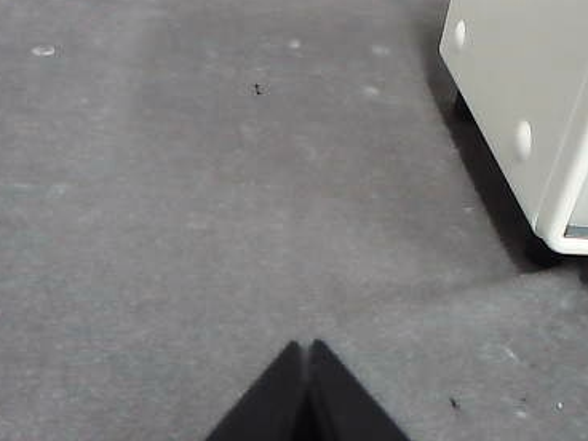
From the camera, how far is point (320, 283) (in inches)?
12.50

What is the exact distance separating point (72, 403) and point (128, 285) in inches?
2.41

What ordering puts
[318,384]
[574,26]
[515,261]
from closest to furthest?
[318,384]
[574,26]
[515,261]

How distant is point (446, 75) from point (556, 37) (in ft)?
0.705

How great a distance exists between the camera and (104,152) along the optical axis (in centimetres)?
38.3

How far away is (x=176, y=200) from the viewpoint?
0.356 m

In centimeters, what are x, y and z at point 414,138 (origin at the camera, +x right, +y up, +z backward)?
(7.2, 5.0, -43.2)

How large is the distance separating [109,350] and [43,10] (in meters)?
0.341

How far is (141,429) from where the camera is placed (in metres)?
0.249

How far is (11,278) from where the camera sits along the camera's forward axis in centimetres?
30.0

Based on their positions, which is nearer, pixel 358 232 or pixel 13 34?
pixel 358 232

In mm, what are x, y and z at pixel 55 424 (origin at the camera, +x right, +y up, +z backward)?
(-79, -68, -248)

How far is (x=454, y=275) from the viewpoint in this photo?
33.1 cm

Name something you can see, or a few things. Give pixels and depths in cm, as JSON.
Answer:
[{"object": "table", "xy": [71, 218], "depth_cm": 33.5}]

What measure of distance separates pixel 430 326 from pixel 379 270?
3.8 cm

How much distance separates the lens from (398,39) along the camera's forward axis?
55.6 cm

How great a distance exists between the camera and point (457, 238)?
35.4 centimetres

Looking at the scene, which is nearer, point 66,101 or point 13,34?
point 66,101
